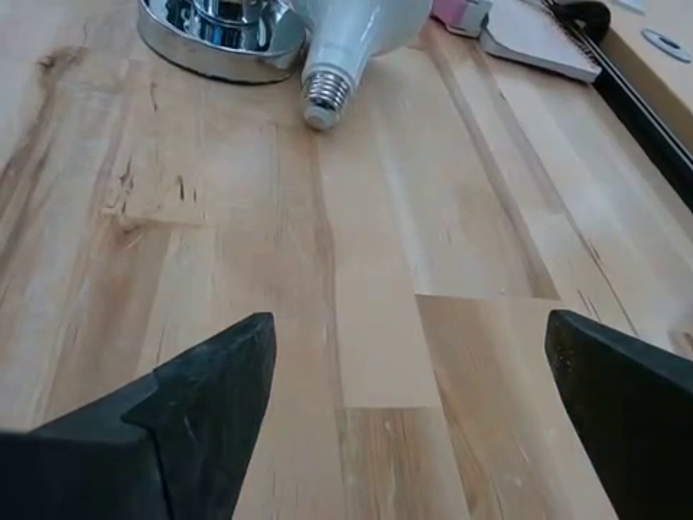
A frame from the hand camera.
| nearer to lens (the point at (604, 387) / the point at (377, 364)) | the point at (604, 387) |
| the point at (455, 478) depth estimate | 166 millimeters |
| range to the point at (634, 120) | 430 millimeters |
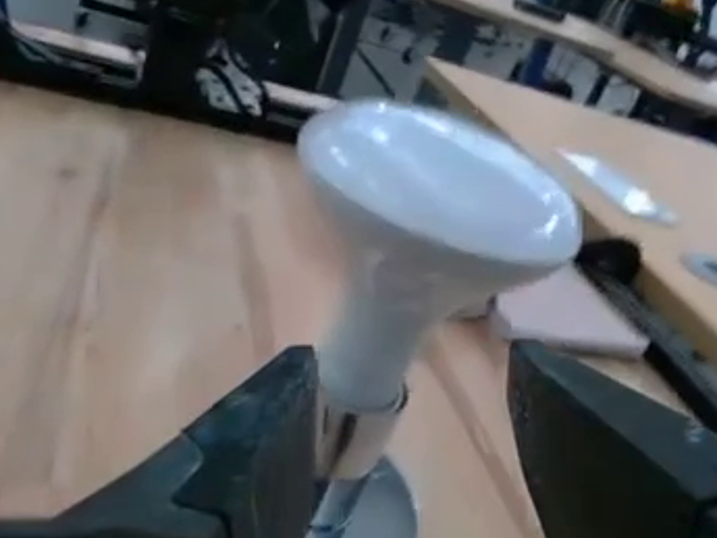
| nearer to lens (the point at (418, 169) / the point at (497, 418)) | the point at (418, 169) |
| the point at (570, 329) depth estimate | 500 millimeters |
| range to the point at (13, 241) | 386 millimeters |
